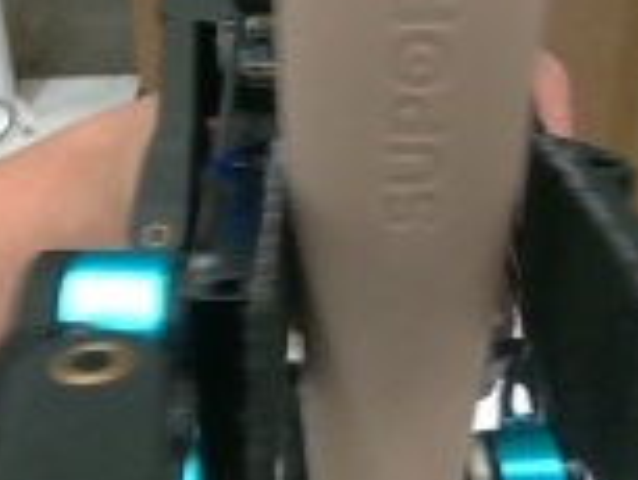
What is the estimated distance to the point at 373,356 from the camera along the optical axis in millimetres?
91

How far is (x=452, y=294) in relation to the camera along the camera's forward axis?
3.47 inches

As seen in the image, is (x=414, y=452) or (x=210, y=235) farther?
(x=210, y=235)

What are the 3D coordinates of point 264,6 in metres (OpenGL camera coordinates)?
(-0.010, 0.045, -0.172)

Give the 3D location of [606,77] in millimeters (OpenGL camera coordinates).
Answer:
(601, 342, -1876)

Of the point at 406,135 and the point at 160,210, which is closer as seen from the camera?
the point at 406,135

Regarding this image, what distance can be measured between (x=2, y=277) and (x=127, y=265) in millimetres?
233

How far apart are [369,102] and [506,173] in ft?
0.050

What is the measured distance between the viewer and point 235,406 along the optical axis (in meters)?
0.081

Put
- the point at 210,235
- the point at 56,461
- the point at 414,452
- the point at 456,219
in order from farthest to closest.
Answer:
the point at 210,235 > the point at 414,452 > the point at 456,219 > the point at 56,461

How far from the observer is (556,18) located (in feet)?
5.948

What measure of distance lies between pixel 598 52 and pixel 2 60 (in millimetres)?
1662

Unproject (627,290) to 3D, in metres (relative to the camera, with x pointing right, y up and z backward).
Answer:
(0.026, -0.004, -0.078)

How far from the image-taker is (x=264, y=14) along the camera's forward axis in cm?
17.4

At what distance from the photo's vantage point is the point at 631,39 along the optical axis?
72.41 inches

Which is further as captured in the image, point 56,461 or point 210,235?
point 210,235

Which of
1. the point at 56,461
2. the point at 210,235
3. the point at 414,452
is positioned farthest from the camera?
the point at 210,235

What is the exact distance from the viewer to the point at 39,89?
280.3cm

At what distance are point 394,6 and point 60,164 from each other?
247 millimetres

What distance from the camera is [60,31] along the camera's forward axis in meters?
2.841

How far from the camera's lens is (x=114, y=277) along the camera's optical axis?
84 millimetres

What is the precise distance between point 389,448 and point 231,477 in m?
0.028
